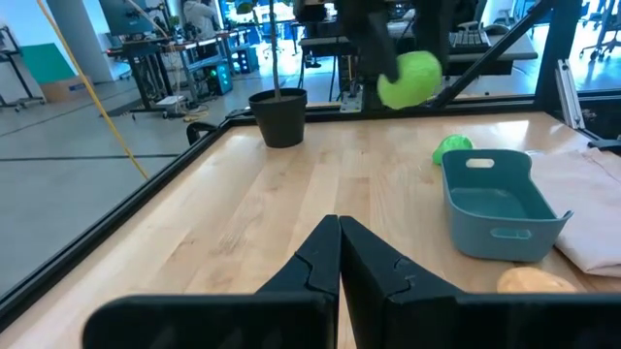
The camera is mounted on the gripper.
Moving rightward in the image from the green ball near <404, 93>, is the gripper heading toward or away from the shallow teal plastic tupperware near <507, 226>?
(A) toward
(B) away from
A
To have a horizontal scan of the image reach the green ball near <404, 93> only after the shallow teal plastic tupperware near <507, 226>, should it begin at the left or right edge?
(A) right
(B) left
A
